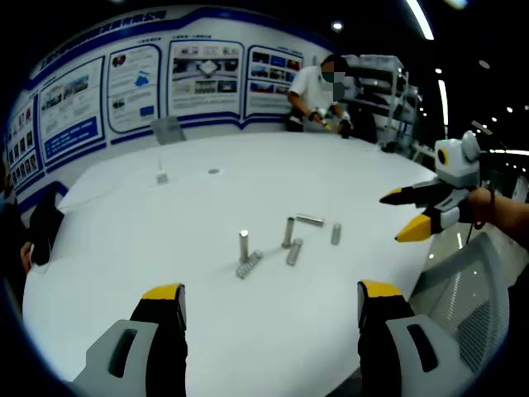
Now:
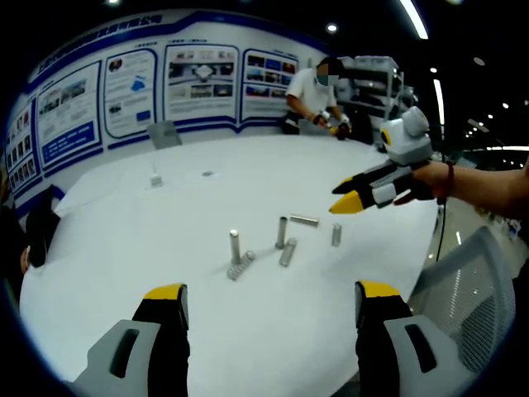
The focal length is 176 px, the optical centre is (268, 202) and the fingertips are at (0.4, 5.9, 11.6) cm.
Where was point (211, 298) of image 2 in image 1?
[219, 297]
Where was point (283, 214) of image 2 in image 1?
[290, 215]
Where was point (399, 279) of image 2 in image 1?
[401, 279]
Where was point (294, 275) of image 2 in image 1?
[300, 273]
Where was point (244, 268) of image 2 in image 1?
[252, 266]
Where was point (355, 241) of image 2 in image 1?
[358, 241]
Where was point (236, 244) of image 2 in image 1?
[245, 243]
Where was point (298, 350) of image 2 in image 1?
[303, 347]
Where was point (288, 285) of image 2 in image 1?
[294, 284]
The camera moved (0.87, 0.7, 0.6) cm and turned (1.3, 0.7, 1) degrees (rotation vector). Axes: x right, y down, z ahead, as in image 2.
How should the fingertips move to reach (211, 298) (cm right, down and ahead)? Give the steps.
Same point in image 1: (219, 297)
Lens distortion: too large to triangulate
Depth ≈ 19.5 cm
Right of the camera ≈ -7.5 cm
Down from the camera ≈ 12.6 cm
From the fingertips = (right, down, depth) - fingertips = (-7.5, 12.6, 19.5) - (0.4, 5.9, 11.6) = (-7.9, 6.7, 7.9) cm
Would closing now pinch that exact spot? no
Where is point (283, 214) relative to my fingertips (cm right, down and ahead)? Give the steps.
Same point in image 1: (290, 215)
Lens distortion: small
Corrected for the turn = (290, 215) rotated by (-1.3, -0.7, -1) degrees = (288, 219)
Shift in x = 288 - 283 = 5 px, too small to triangulate
Depth ≈ 37.4 cm
Right of the camera = (x - centre x) * depth / focal length = (283 - 268) * 37.4 / 176 = 3.2 cm
Down from the camera = (y - centre y) * depth / focal length = (214 - 202) * 37.4 / 176 = 2.5 cm
From the fingertips = (right, down, depth) - fingertips = (3.2, 2.5, 37.4) - (0.4, 5.9, 11.6) = (2.8, -3.4, 25.8) cm
Would closing now pinch that exact spot? no
